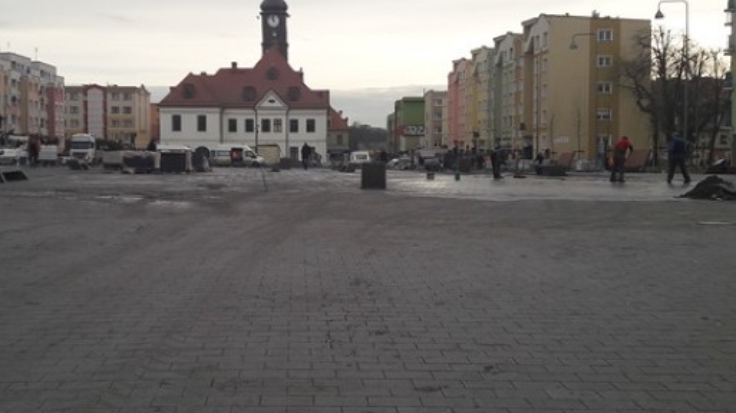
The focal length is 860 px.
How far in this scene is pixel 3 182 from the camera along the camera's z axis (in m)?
30.7

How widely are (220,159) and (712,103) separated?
42811 millimetres

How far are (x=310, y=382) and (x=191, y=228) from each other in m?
10.4

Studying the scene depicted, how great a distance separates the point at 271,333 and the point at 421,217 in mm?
11241

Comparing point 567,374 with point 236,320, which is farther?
point 236,320

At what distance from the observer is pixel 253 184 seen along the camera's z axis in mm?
33846

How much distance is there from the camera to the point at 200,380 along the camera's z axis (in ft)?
18.7

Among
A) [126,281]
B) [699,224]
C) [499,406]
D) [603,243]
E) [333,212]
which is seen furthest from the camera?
[333,212]

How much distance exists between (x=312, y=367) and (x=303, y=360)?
212 millimetres

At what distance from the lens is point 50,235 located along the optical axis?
1431cm

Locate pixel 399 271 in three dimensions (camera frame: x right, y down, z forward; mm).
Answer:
(379, 800, 10672)

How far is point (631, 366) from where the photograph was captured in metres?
6.33

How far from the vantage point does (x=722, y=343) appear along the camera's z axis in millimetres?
7106

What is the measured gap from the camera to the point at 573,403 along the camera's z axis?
5.41 metres

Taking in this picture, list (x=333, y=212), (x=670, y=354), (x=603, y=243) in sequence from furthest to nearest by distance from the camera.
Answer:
1. (x=333, y=212)
2. (x=603, y=243)
3. (x=670, y=354)

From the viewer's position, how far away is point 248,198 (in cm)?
2448

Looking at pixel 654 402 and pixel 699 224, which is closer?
pixel 654 402

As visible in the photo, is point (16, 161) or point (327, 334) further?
point (16, 161)

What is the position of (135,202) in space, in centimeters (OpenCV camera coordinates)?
(-608, -9, 2215)

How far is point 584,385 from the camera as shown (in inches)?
230

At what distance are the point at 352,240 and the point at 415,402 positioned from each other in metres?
8.83

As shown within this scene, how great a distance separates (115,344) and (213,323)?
1.04 m

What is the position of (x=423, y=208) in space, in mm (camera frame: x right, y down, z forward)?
(1302, 45, 20444)
